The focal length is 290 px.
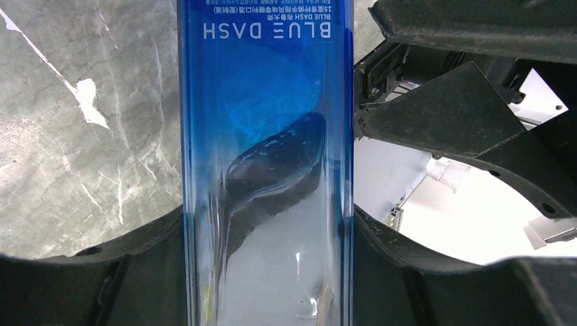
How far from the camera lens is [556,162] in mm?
150

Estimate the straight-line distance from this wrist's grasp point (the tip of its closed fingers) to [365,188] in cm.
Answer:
45.1

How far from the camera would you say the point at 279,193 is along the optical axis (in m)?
0.099

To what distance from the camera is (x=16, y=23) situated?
0.140 meters

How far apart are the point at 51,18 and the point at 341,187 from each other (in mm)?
167

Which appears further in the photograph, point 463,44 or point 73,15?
point 73,15

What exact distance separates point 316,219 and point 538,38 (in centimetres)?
7.7

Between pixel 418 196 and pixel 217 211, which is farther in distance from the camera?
pixel 418 196

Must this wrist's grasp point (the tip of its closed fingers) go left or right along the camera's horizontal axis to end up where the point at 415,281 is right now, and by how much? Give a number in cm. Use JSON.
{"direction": "right", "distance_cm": 3.0}

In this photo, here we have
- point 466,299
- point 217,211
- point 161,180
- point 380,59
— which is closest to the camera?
point 466,299

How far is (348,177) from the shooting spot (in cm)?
10.0

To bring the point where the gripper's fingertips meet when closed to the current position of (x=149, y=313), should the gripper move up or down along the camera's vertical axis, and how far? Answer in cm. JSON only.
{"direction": "down", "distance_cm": 2.3}

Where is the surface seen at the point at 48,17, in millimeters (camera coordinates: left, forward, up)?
(120, 146, 74)

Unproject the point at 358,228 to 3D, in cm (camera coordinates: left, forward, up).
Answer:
(-2.4, 9.9, -2.1)

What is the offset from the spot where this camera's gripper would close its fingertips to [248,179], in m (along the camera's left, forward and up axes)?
(0.007, -0.051, 0.013)

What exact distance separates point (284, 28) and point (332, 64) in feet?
0.063

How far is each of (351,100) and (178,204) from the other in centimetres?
20.9

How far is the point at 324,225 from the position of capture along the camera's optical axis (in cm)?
10.0

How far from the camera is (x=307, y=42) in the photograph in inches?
3.74

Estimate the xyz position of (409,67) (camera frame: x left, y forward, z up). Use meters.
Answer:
(-0.168, 0.402, 0.134)

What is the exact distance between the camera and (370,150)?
50.4 centimetres

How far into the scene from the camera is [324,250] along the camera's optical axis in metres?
0.101

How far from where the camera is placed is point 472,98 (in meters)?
0.164

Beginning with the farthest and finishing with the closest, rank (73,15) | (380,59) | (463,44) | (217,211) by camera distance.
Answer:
(380,59) > (73,15) > (217,211) > (463,44)

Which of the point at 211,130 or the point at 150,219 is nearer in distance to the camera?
the point at 211,130

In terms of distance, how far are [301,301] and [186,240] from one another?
0.046 meters

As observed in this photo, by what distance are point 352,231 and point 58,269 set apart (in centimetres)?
8.2
